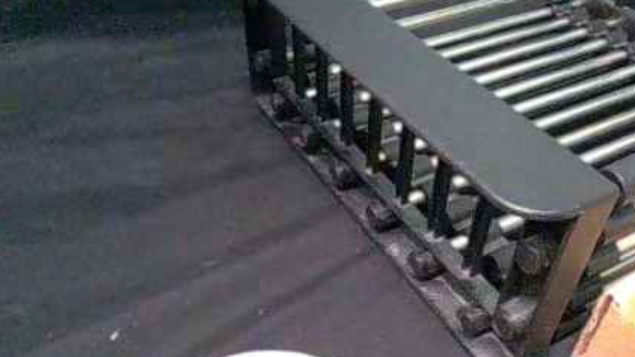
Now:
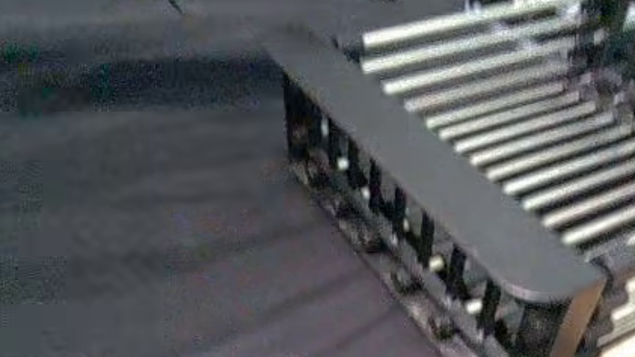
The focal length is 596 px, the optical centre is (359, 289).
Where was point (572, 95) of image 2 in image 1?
[560, 21]
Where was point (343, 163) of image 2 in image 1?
[310, 91]
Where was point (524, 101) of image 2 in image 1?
[508, 26]
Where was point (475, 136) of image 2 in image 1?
[455, 59]
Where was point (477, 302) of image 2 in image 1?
[463, 236]
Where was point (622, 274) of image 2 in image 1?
[633, 189]
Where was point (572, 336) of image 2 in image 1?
[575, 266]
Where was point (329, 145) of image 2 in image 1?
[295, 70]
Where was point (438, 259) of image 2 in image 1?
[418, 193]
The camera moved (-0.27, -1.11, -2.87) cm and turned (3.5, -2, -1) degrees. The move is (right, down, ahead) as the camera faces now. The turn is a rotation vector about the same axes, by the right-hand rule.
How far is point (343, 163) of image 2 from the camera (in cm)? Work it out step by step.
In image 1: (310, 91)
Lens distortion: small
Corrected for the turn = (310, 91) rotated by (-3.5, 2, 1) degrees = (335, 130)
Disparity in y = 130 - 163 = -33 px
Pixels from centre = 130 - 289 = -159 px
Depth = (focal length * move down - pixels from centre * move ahead) / disparity = (596 * (-1.11) - (-159) * (-2.87)) / (-33) = (-661.56 - 456.33) / (-33) = -1117.89 / (-33) = 33.9 cm
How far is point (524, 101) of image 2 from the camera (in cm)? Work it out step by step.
In image 1: (508, 26)
Lens distortion: small
Corrected for the turn = (508, 26) rotated by (-3.5, 2, 1) degrees = (531, 69)
Disparity in y = 69 - 101 = -32 px
Pixels from centre = 69 - 289 = -220 px
Depth = (focal length * move down - pixels from centre * move ahead) / disparity = (596 * (-1.11) - (-220) * (-2.87)) / (-32) = (-661.56 - 631.4) / (-32) = -1292.96 / (-32) = 40.4 cm
